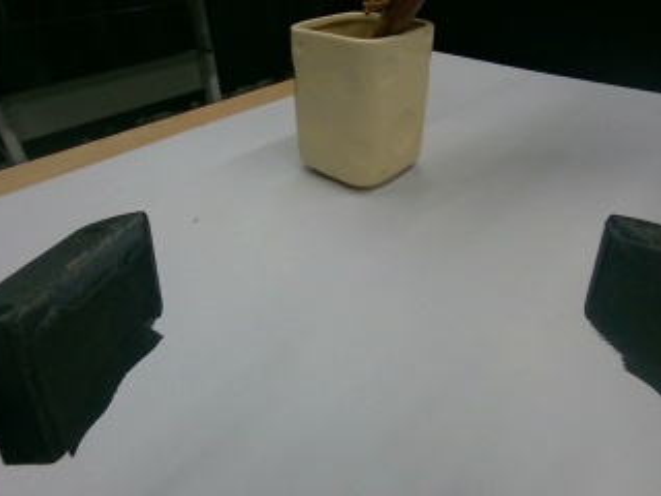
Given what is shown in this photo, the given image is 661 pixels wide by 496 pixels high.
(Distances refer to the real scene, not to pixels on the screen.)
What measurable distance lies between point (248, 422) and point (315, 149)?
218 millimetres

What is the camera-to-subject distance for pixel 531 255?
28.2 centimetres

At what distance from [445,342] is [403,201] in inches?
5.37

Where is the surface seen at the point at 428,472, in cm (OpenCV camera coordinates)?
(3.9, 8.8, 17.5)

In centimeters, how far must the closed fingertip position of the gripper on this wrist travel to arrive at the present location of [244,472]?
12.3

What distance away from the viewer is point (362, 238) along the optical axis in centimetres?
30.1

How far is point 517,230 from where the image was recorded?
304mm

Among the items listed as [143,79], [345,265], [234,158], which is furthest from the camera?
[143,79]

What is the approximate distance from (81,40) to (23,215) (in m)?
1.724

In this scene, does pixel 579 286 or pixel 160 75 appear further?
pixel 160 75

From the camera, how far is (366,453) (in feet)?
0.595

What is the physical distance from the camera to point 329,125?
1.074 ft

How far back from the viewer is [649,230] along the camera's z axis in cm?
7.5

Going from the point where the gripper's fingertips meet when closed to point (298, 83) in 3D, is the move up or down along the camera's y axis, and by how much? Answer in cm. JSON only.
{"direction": "up", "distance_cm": 11.6}

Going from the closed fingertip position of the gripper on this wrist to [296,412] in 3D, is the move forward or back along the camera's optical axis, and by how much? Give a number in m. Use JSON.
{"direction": "forward", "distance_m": 0.090}

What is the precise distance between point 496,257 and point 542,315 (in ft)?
0.170

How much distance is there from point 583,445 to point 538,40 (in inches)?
24.19

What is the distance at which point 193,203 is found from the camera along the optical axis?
13.42 inches

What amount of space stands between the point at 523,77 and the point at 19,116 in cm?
152.0

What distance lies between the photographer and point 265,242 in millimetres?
299

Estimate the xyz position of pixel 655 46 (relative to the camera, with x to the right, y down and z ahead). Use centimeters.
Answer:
(40.4, -25.0, 54.3)

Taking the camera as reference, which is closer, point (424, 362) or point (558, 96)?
point (424, 362)

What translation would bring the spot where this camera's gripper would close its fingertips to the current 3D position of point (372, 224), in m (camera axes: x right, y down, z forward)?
(0.022, -0.012, 0.206)

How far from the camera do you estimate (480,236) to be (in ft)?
0.981

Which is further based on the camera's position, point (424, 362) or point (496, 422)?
point (424, 362)

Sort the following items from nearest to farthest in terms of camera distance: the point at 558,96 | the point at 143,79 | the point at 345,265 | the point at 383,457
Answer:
the point at 383,457 → the point at 345,265 → the point at 558,96 → the point at 143,79

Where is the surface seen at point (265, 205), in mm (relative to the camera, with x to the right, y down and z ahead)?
(-48, -32, 337)
